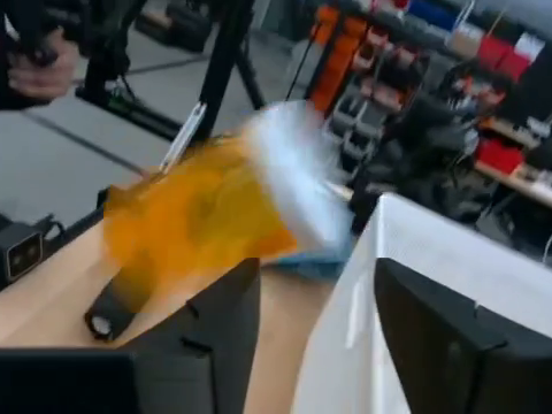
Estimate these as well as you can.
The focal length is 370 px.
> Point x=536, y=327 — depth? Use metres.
0.408m
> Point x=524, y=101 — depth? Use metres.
3.223m
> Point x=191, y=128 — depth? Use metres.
0.695m
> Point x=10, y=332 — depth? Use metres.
0.353m
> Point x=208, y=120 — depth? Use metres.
0.722m
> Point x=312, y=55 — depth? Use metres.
2.331m
